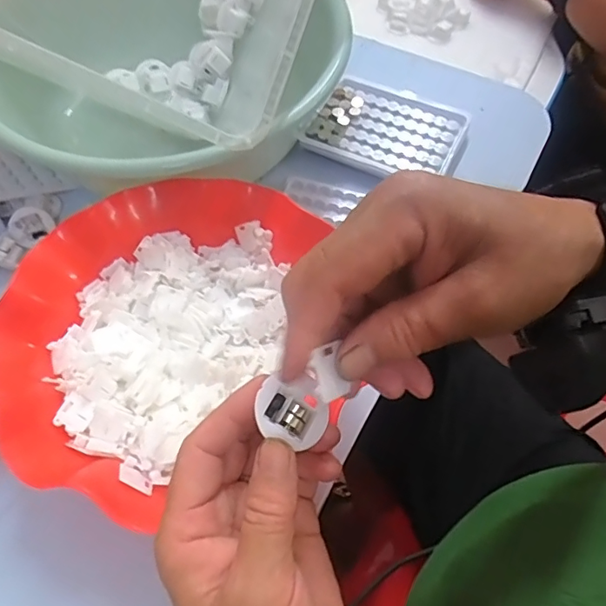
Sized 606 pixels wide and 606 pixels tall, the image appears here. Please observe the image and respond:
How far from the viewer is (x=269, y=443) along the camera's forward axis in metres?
0.199

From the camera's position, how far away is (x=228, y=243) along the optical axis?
1.226 ft

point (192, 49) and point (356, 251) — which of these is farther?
point (192, 49)

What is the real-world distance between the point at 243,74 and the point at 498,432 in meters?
0.363

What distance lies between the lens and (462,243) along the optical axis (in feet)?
0.565

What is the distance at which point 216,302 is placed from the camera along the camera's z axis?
0.361 metres

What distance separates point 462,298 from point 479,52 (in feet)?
1.885

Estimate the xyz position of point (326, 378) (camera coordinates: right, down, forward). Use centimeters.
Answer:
(0.9, 2.8, 18.4)

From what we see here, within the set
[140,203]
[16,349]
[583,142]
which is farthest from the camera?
[583,142]

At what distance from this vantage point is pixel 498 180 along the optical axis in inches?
20.41

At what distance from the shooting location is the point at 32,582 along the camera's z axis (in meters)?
0.294

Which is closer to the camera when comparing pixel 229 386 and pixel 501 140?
pixel 229 386

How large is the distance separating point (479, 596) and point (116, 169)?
341mm

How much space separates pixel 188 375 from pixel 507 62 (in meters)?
0.550

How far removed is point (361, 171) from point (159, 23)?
0.216 meters

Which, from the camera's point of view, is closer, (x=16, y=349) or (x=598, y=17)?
(x=16, y=349)

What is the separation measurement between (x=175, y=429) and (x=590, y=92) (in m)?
0.670

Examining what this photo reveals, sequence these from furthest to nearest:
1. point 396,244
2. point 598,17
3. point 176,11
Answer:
point 598,17
point 176,11
point 396,244

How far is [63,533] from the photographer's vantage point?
1.013ft

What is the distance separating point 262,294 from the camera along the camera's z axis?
1.161 feet

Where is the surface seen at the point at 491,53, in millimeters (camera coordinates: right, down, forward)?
(230, -304, 623)

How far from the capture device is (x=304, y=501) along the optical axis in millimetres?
236

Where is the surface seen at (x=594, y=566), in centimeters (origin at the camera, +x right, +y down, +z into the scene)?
(12.9, 11.6, 22.2)
